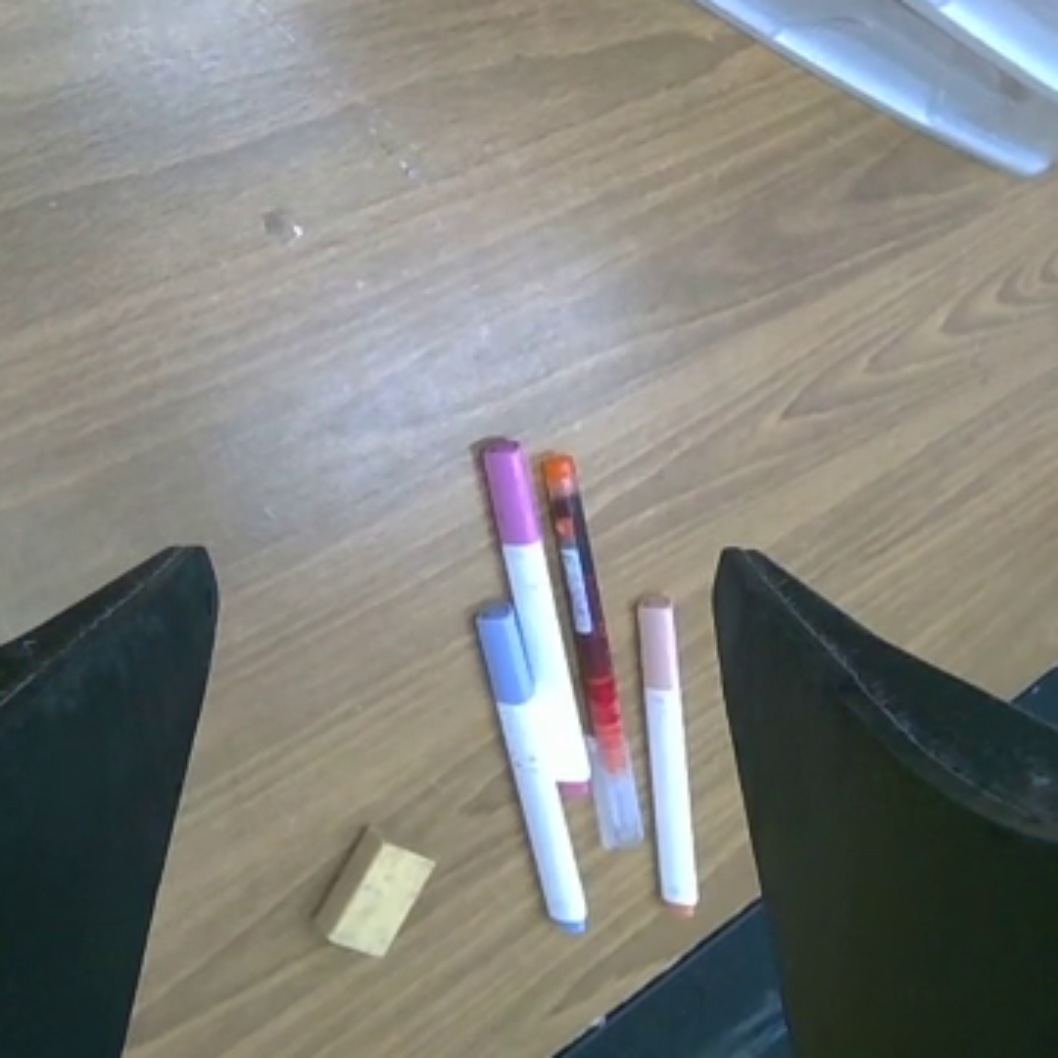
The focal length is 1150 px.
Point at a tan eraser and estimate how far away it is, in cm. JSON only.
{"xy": [362, 915], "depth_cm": 33.8}
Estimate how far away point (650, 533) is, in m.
0.391
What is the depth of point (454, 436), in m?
0.343
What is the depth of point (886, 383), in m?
0.442
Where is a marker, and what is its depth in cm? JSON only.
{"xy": [512, 692], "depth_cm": 35.9}
